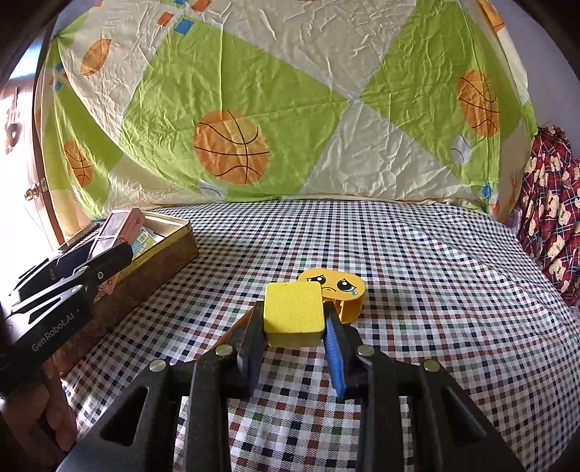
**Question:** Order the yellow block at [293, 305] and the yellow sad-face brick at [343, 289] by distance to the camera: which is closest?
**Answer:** Going with the yellow block.

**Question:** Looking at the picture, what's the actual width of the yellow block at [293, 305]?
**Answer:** I'd put it at 0.028 metres.

